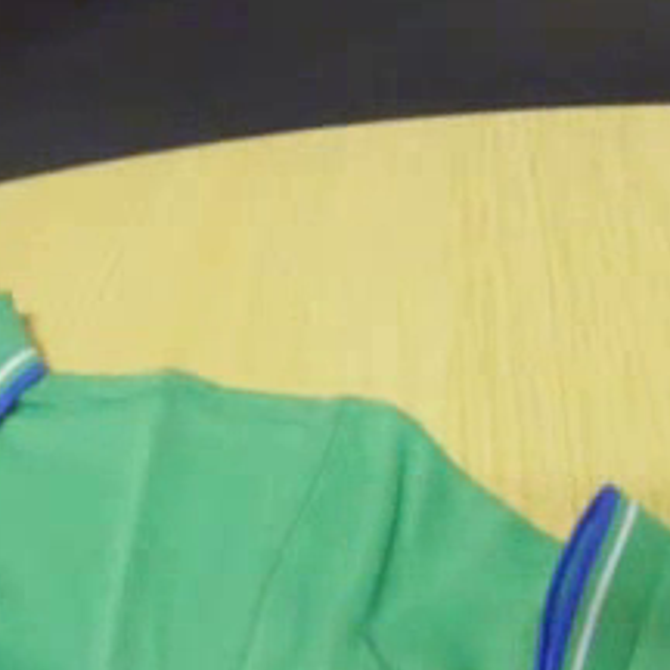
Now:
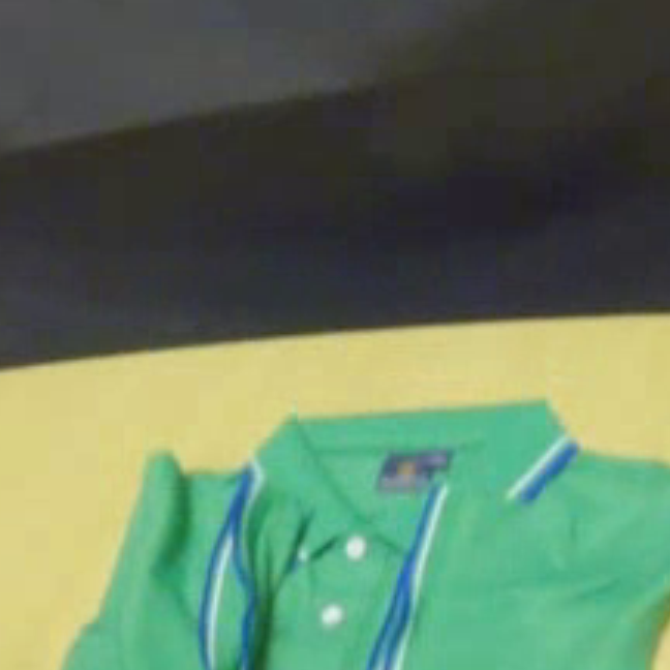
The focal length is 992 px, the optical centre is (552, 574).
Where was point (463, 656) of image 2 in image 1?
out of view
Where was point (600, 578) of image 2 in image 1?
[15, 645]
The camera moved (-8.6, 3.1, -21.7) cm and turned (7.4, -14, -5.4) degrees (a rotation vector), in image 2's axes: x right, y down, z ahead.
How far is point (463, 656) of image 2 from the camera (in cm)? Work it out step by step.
Same point in image 1: out of view, so can't triangulate
Depth by eye ~ 39.8 cm
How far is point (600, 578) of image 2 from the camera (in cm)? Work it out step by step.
Same point in image 1: (15, 645)
Lens distortion: too large to triangulate
Depth by eye ~ 41.9 cm
